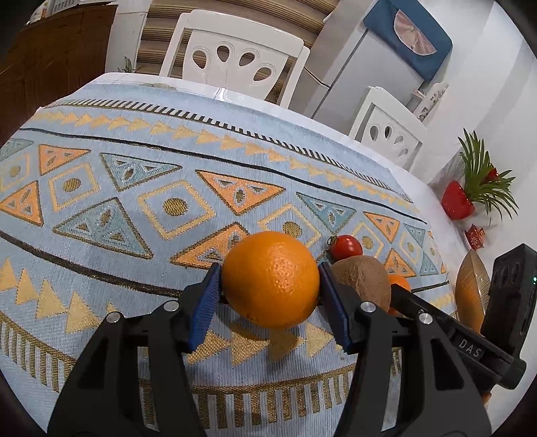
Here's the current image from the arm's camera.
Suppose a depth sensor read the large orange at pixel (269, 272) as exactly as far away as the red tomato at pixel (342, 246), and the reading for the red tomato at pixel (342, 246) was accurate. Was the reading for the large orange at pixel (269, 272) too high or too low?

too high

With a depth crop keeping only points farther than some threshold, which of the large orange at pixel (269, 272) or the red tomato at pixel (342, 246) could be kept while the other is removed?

the red tomato

